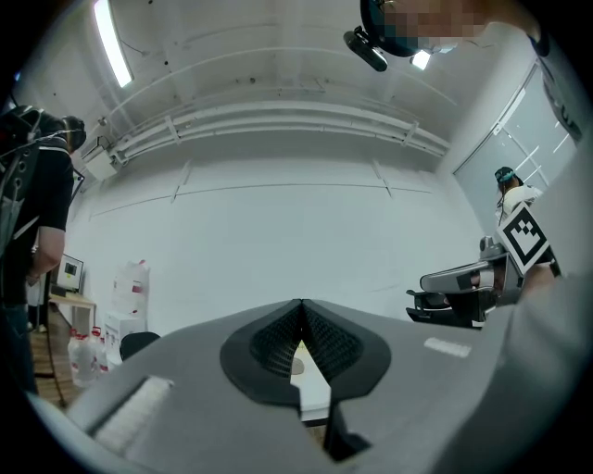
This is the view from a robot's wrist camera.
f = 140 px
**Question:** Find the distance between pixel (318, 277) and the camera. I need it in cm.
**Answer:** That's 99.9 cm.

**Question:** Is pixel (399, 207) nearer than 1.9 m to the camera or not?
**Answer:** yes

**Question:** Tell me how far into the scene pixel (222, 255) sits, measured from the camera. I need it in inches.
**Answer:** Close to 39.8 in.

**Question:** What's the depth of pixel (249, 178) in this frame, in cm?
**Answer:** 134.9 cm from the camera.

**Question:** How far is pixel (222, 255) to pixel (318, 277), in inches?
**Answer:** Estimated: 29.7 in.

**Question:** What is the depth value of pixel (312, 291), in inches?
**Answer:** Roughly 37.6 in.

